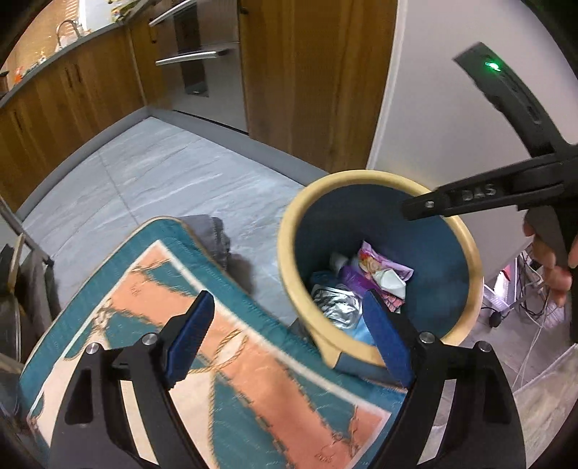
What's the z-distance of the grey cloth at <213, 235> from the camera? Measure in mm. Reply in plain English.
The depth of the grey cloth at <213, 235> is 375 millimetres.
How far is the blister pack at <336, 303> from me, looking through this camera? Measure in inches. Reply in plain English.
The depth of the blister pack at <336, 303> is 13.6 inches.
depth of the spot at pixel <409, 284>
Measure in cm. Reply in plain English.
The camera sees the spot at pixel <409, 284> at a depth of 35.8 centimetres.
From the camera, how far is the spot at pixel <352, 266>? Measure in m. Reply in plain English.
The spot at pixel <352, 266> has a depth from the camera of 0.392 metres.
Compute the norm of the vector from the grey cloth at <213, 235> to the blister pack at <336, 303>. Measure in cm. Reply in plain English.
The grey cloth at <213, 235> and the blister pack at <336, 303> are 23.9 centimetres apart.
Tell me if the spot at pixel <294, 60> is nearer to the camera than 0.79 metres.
Yes.
